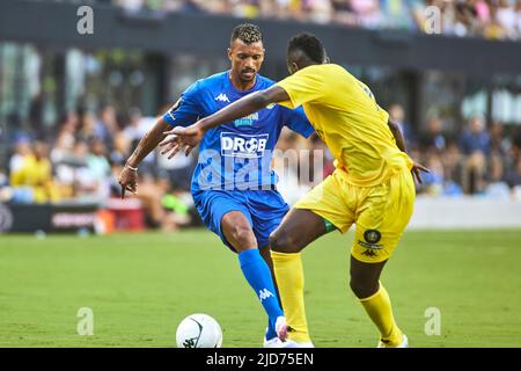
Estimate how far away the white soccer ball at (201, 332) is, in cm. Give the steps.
Endpoints: (175, 333), (222, 333)
Actual size ≈ 36.6 cm
Apparent size = 222 - 175 = 47 px
Focal length ≈ 1180 px
Depth = focal length × actual size / apparent size = 1180 × 36.6 / 47 = 918.9 cm
